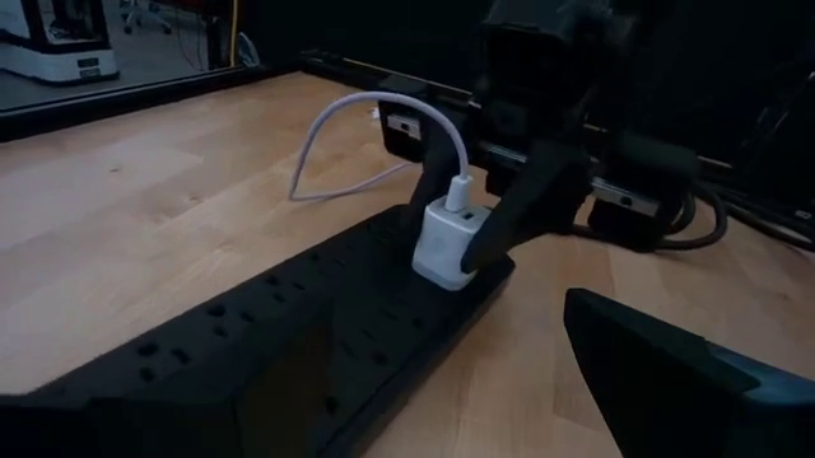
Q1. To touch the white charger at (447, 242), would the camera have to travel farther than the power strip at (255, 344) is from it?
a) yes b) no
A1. a

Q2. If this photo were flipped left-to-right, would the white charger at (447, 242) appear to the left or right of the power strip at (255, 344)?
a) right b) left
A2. b

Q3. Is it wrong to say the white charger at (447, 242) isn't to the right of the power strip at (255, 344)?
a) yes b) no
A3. a

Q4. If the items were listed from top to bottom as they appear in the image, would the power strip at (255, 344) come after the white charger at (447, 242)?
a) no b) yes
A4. b

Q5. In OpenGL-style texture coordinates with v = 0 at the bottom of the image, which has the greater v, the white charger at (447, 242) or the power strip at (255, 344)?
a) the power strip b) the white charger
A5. b

